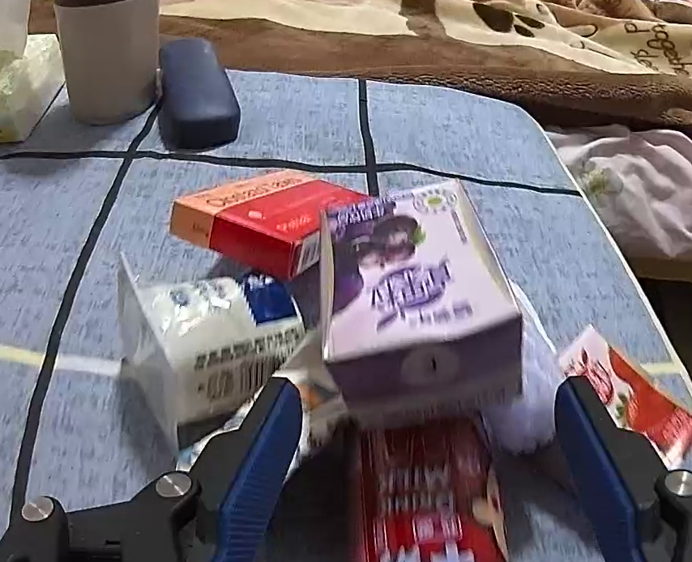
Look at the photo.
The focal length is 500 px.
delta depth the tumbler located at (110, 28) vs point (681, 385)? Reply in plain English.
Along the depth axis, the tumbler located at (110, 28) lies beyond point (681, 385) by 62 millimeters.
Can you tell how far the brown blanket located at (519, 28) is from the camera? Reply in plain English.
Relative to the camera, the brown blanket located at (519, 28) sits at a depth of 777 millimeters.
Please report the distance between the lens and the purple carton located at (414, 304). Reply in plain English.
The distance between the lens and the purple carton located at (414, 304) is 127 millimeters.
From where this photo was taken, how far away is the dark case located at (195, 93)? Reply in plain English.
From the look of it, the dark case located at (195, 93) is 331 millimeters from the camera.
what is distance of the orange-red box located at (268, 223) to the camera
Reply in plain English.
Seen from the camera, the orange-red box located at (268, 223) lies at a depth of 198 millimeters.
Camera-to-red can located at (430, 538) range? Reply in plain English.
In this image, the depth of the red can located at (430, 538) is roughly 125 millimeters.
